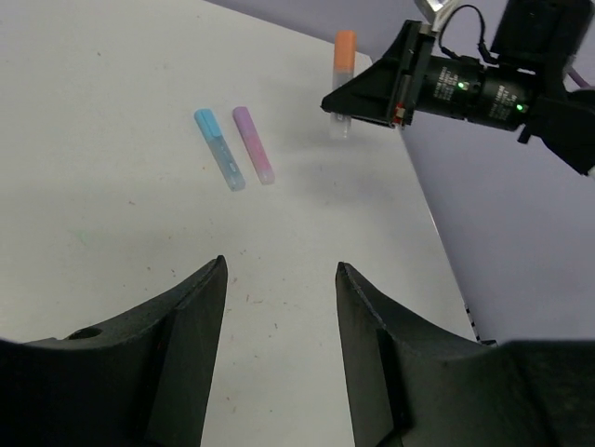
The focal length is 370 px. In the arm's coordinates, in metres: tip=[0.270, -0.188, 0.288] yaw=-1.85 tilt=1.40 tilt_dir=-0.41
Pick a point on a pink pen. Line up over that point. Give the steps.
Pink pen: pixel (243, 118)
Going straight down, the gripper lands at: (116, 347)
Gap right in the image ≈ 0.094 m
Gap up in the image ≈ 0.321 m
Image right, in the arm's axes = (cos(yaw), sin(yaw)) = (cos(-1.85), sin(-1.85)) = (-0.276, -0.961)
Image up, in the arm's axes = (-sin(yaw), cos(yaw)) = (0.961, -0.276)
Move = gap right × image right + gap up × image up = 0.094 × (-0.276, -0.961) + 0.321 × (0.961, -0.276) = (0.283, -0.179) m
Goal = tip + move = (0.270, -0.188) + (0.283, -0.179) = (0.553, -0.367) m
Distance to move = √(0.283² + (-0.179)²) = 0.335 m
Already lined up (within 0.02 m)? 0.335 ≥ 0.02, so no
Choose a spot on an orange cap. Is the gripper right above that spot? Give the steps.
Orange cap: pixel (346, 39)
Going straight down, the gripper lands at: (116, 347)
Gap right in the image ≈ 0.118 m
Gap up in the image ≈ 0.312 m
Image right, in the arm's axes = (cos(yaw), sin(yaw)) = (cos(-1.85), sin(-1.85)) = (-0.276, -0.961)
Image up, in the arm's axes = (-sin(yaw), cos(yaw)) = (0.961, -0.276)
Move = gap right × image right + gap up × image up = 0.118 × (-0.276, -0.961) + 0.312 × (0.961, -0.276) = (0.267, -0.200) m
Goal = tip + move = (0.270, -0.188) + (0.267, -0.200) = (0.537, -0.388) m
Distance to move = √(0.267² + (-0.200)²) = 0.334 m
Lined up (within 0.02 m)? 0.334 ≥ 0.02, so no
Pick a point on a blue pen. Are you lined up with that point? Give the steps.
Blue pen: pixel (205, 118)
Going straight down, the gripper lands at: (116, 347)
Gap right in the image ≈ 0.041 m
Gap up in the image ≈ 0.293 m
Image right, in the arm's axes = (cos(yaw), sin(yaw)) = (cos(-1.85), sin(-1.85)) = (-0.276, -0.961)
Image up, in the arm's axes = (-sin(yaw), cos(yaw)) = (0.961, -0.276)
Move = gap right × image right + gap up × image up = 0.041 × (-0.276, -0.961) + 0.293 × (0.961, -0.276) = (0.270, -0.120) m
Goal = tip + move = (0.270, -0.188) + (0.270, -0.120) = (0.540, -0.308) m
Distance to move = √(0.270² + (-0.120)²) = 0.295 m
Lined up (within 0.02 m)? 0.295 ≥ 0.02, so no
